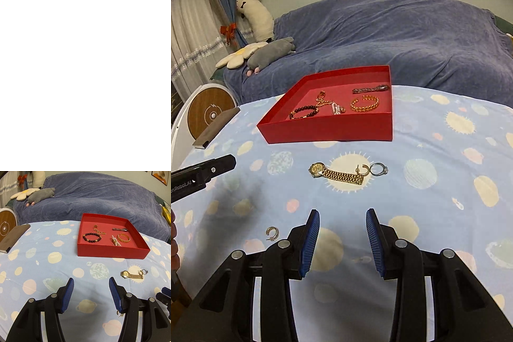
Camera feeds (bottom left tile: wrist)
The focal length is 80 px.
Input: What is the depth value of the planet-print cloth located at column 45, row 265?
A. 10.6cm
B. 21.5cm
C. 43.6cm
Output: B. 21.5cm
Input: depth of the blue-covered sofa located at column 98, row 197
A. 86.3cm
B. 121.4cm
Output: A. 86.3cm
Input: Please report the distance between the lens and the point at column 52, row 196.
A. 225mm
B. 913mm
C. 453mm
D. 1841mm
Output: B. 913mm
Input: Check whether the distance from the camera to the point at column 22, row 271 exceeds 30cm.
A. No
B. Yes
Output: A. No
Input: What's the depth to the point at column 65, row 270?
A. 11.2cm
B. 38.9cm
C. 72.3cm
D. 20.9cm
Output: D. 20.9cm
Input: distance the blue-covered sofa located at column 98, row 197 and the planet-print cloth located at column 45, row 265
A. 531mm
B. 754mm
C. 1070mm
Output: C. 1070mm
